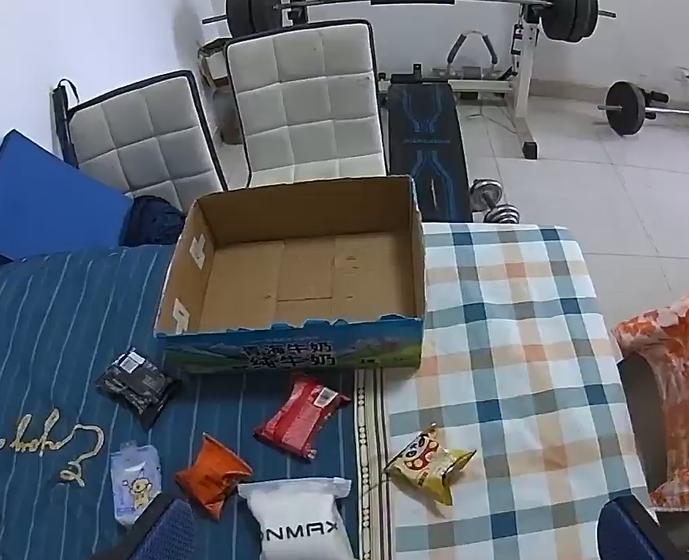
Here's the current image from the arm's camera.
Which is nearer in depth, point (282, 38) or the crinkly yellow panda bag? -> the crinkly yellow panda bag
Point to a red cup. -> not in view
Tell me the distance from the viewpoint to the white pouch at (305, 530). -> 0.461 metres
